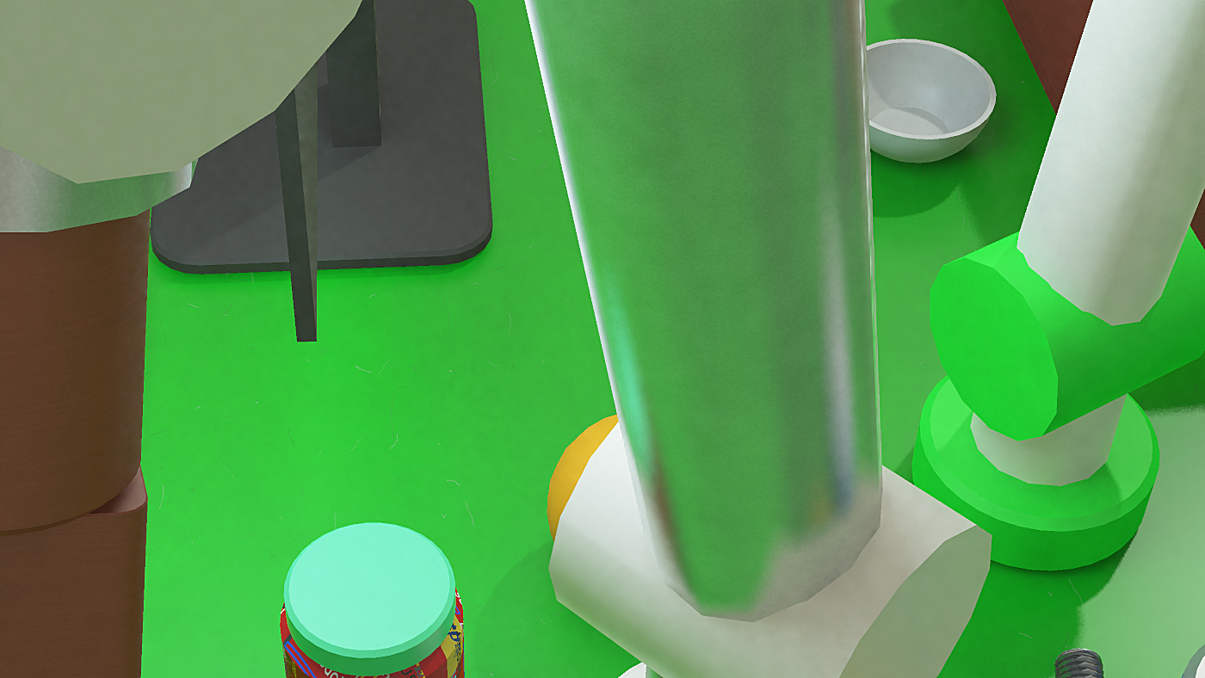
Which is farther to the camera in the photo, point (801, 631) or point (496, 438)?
point (496, 438)

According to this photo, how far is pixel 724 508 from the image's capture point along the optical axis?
0.64 meters

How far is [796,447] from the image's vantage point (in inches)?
24.22

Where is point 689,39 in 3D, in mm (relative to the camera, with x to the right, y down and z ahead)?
(19, -65, 471)

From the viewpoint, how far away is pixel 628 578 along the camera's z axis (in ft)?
2.37

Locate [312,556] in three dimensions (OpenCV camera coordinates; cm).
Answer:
(-10.8, 8.1, 81.8)

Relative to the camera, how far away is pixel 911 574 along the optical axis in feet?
2.25

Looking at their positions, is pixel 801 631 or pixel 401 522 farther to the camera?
pixel 401 522

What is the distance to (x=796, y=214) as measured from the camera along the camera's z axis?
532 mm

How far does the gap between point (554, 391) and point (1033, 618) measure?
24.5 centimetres

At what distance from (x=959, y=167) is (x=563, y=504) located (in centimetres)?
35.4

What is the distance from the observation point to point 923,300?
108.1cm

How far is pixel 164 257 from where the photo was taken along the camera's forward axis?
1.07m

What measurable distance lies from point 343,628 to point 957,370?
29.4 centimetres

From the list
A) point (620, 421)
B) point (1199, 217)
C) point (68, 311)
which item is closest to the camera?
point (68, 311)

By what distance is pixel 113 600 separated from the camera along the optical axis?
1.431 ft

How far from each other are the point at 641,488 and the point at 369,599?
17.5cm
